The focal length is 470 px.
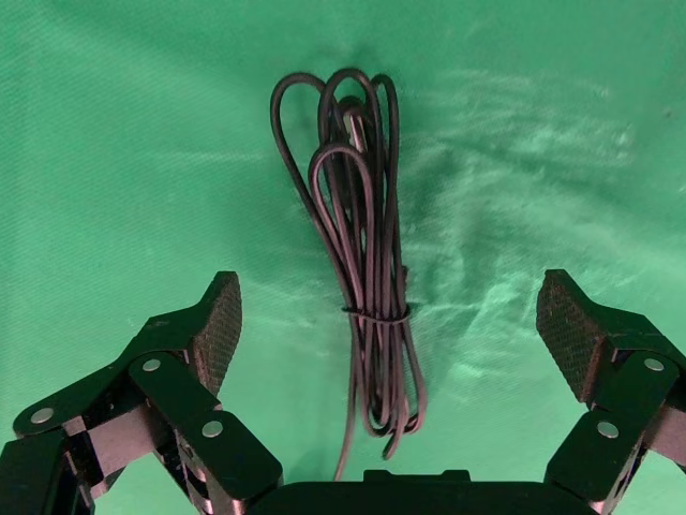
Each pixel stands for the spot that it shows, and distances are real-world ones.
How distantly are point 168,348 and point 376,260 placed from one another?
75 millimetres

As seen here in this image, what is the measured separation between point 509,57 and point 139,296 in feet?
0.518

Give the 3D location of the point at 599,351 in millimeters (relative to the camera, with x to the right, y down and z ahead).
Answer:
(62, 23, 110)

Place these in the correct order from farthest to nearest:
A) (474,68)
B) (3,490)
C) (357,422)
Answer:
(357,422)
(474,68)
(3,490)

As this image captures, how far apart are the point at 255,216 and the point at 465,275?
8.1 cm

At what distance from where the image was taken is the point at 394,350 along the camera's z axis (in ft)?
0.570

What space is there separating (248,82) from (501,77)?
3.27 inches

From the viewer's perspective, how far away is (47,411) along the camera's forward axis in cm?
9.1

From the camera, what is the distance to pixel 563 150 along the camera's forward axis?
0.160 meters

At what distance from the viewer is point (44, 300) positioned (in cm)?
18.4

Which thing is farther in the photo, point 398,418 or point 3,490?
point 398,418

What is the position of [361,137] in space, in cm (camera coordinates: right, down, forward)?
(0.6, -3.8, 14.9)

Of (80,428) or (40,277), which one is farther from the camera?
(40,277)

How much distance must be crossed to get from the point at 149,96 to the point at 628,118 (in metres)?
0.161

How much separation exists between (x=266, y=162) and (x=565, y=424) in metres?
0.168

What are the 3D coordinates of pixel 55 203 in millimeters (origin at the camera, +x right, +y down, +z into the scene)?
(-102, -19, 170)

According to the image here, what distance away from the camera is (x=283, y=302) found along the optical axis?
7.16 inches

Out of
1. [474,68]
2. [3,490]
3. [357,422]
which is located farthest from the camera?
[357,422]

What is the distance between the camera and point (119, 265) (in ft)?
0.584

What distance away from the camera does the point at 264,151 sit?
162 millimetres

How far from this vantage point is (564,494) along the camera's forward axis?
6.6cm

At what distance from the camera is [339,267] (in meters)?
0.163

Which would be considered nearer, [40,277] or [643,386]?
[643,386]
